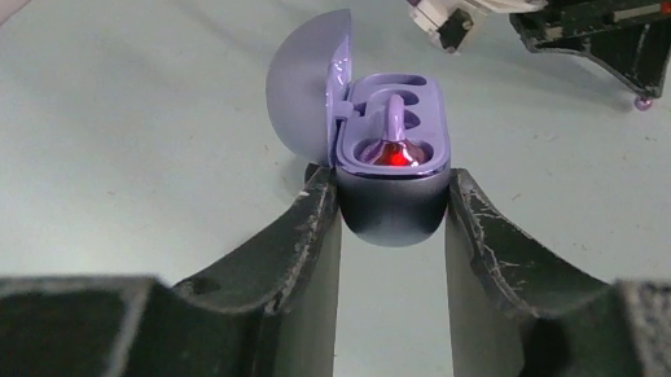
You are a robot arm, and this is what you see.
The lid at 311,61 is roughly 0.8 in across.
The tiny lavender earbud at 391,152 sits 5.0 in from the camera.
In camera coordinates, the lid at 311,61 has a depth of 5.2 in.
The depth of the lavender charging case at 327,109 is 5.1 in.
